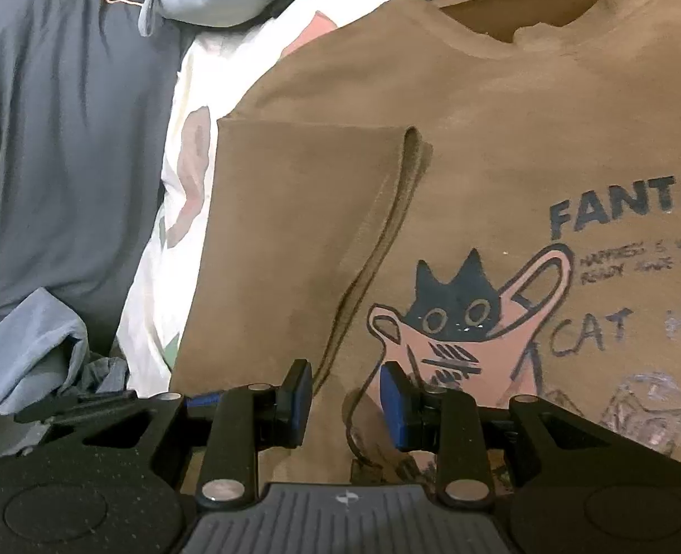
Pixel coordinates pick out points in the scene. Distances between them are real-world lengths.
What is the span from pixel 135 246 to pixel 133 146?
0.433 ft

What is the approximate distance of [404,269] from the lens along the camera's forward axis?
195 mm

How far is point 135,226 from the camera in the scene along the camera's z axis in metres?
0.48

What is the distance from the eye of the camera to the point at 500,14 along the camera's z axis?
20.6 cm

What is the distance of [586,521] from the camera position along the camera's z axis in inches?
1.76

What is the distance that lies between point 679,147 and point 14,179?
2.014 ft

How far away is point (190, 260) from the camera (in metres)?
0.36

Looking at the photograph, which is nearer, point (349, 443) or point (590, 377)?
point (590, 377)

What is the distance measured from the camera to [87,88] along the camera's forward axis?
39.5 cm

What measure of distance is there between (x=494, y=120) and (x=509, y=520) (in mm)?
183

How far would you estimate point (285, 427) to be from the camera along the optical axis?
0.09 metres

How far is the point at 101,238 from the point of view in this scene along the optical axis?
0.46 metres

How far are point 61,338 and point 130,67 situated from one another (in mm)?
320

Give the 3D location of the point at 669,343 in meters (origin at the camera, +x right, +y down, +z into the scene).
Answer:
(0.106, 0.022, 0.101)

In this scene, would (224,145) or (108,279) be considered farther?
(108,279)

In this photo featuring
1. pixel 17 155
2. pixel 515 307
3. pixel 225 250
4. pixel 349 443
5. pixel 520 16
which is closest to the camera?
pixel 515 307

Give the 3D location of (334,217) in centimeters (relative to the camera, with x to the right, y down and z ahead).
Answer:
(-0.4, -3.3, 23.2)

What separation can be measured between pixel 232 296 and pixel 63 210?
340 mm

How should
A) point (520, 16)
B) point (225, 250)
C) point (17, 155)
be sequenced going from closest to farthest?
point (520, 16)
point (225, 250)
point (17, 155)

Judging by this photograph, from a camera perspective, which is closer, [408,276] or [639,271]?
[639,271]

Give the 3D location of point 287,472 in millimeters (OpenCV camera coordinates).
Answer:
(-26, 96, 186)

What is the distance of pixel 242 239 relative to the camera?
0.28m

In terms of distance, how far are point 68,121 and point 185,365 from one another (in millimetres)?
361
